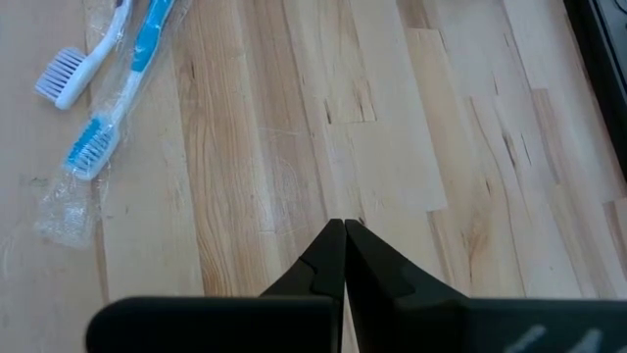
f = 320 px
Prompt: How far away does point <28, 110> sit from the point where this was shot? Don't use digits.
Response: sixteen centimetres

Prompt: How far from the camera would you say point <252, 279> is? Don't use digits.
Response: eighteen centimetres

Prompt: Find out if point <67, 274> is farther than 6.4 centimetres from the camera
Response: yes

Prompt: Could you estimate how far point <279, 16> is from the camera? Don't use digits.
Response: twenty-two centimetres

Prompt: Farther one, point <598, 77> or point <470, 92>?
Response: point <598, 77>

Prompt: please estimate depth for point <199, 179>
Don't use digits.
Response: eighteen centimetres

